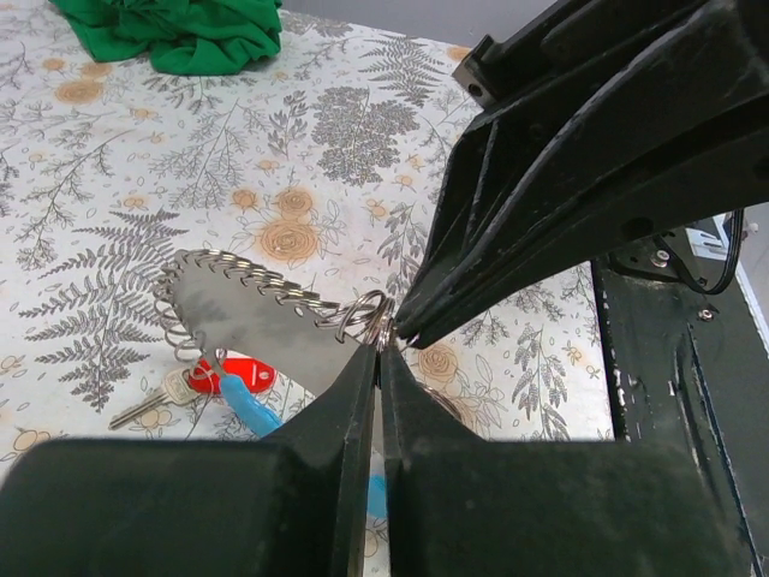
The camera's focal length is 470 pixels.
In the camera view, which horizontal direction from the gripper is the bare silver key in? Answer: Left.
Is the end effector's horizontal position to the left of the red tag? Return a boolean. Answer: False
